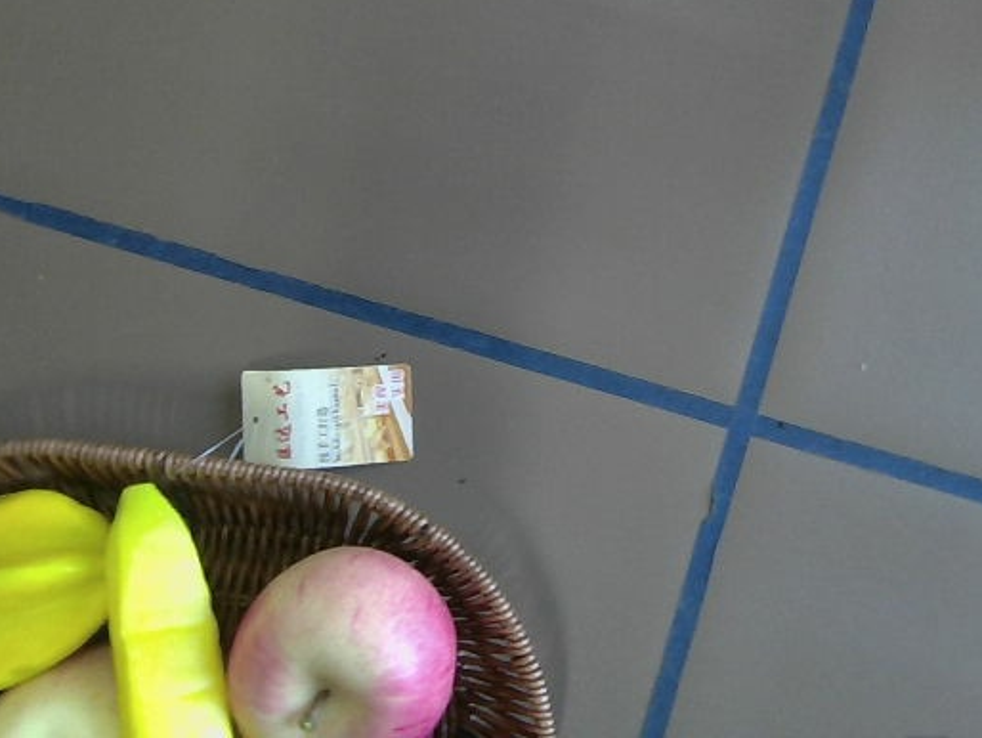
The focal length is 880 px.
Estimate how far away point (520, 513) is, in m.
0.386
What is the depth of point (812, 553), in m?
0.383
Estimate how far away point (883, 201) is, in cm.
38.5
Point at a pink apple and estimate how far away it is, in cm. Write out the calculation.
Position in the image: (342, 651)
Edge pixels: (234, 642), (455, 642)
Size in the image = 455 - 234 = 221 px
True size ≈ 7.9 cm
Depth = focal length × true size / size in the image = 880 × 7.9 / 221 = 31.5 cm
